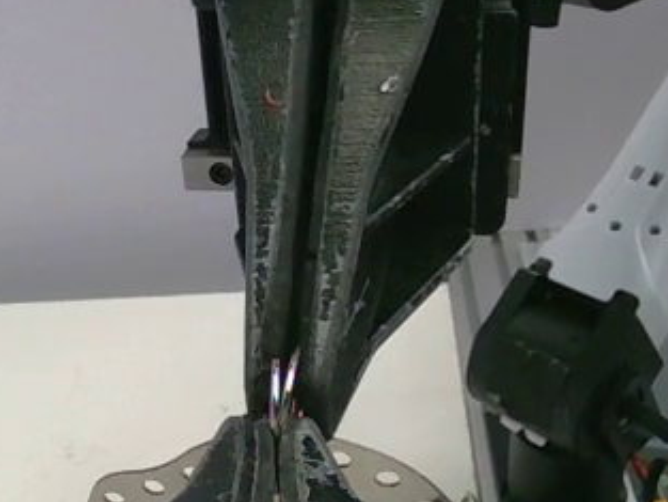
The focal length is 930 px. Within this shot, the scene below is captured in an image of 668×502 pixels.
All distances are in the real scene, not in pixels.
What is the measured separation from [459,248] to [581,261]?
0.268m

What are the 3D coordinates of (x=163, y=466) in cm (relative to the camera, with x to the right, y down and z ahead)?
(-10.9, 13.7, 57.9)

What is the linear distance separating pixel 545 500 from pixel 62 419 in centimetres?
33.0

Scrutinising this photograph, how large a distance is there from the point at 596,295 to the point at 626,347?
2.8 centimetres

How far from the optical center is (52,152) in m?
0.732

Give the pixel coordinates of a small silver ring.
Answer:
(284,387)

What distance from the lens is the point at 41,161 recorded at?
73.8 centimetres

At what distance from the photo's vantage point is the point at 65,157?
0.733 meters

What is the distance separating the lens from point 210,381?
2.137ft

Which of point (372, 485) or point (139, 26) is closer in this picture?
point (372, 485)

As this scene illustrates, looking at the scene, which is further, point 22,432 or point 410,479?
point 22,432

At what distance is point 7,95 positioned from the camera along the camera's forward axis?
70.8 cm

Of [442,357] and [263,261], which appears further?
[442,357]

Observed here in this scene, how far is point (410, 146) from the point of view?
19.4 cm

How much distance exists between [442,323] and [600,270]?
0.252 metres

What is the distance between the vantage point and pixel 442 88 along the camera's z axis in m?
0.197

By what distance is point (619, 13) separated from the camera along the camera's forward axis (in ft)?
2.273

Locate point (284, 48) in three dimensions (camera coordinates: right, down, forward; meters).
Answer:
(-0.009, -0.036, 0.168)
